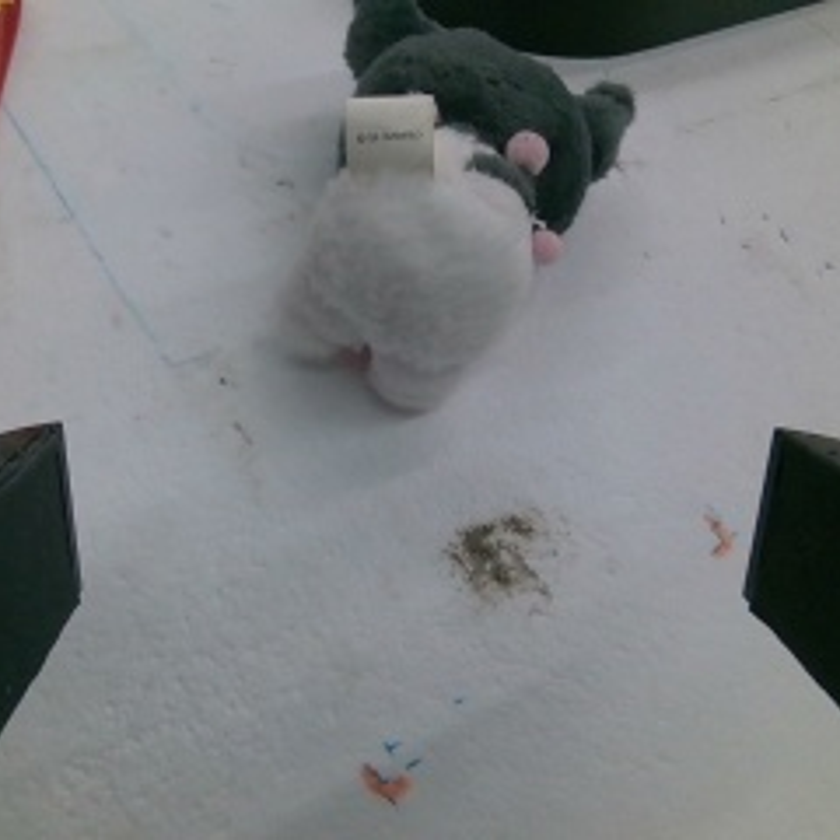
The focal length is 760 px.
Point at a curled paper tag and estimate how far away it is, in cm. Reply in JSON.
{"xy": [390, 120], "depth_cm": 14.8}
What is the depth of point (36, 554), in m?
0.086
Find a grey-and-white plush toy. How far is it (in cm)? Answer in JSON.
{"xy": [432, 243], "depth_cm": 14.7}
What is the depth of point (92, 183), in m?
0.216
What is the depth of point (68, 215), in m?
0.207
